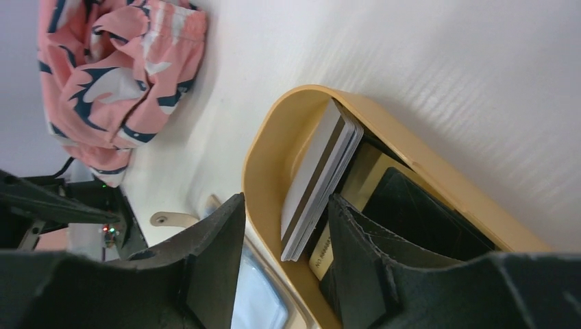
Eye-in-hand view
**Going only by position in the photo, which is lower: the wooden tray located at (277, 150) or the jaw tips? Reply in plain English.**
The jaw tips are lower in the photo.

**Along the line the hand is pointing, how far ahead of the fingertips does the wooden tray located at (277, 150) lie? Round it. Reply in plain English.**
I'd say 0.05 m.

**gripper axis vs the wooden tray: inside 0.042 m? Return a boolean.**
true

